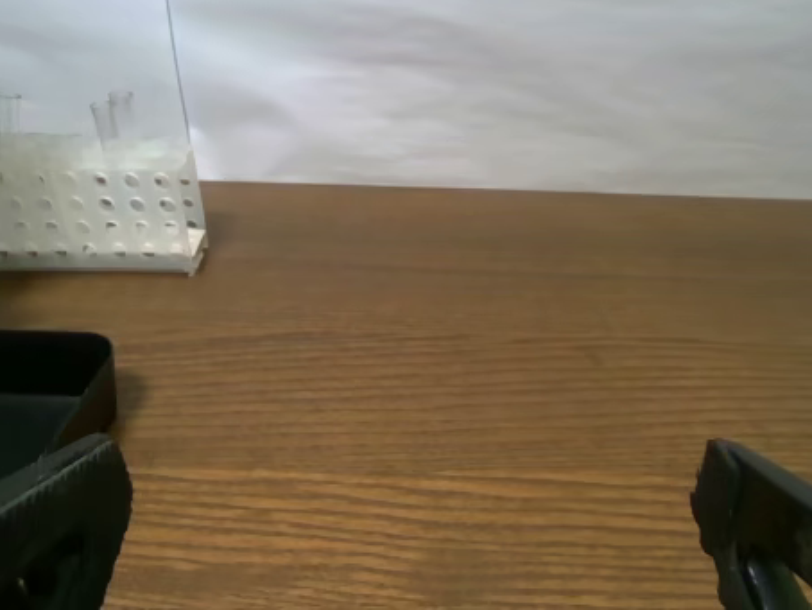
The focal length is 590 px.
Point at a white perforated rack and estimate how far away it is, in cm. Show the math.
Position in the image: (63, 207)
Edge pixels: (72, 270), (73, 138)
Apparent size = √((73 - 72)² + (270 - 138)²) = 132 px
Actual size ≈ 10.2 cm
Depth = focal length · actual size / apparent size = 590 · 10.2 / 132 = 45.6 cm
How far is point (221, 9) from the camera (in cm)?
53.7
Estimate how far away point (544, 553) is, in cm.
27.0
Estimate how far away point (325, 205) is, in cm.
58.0
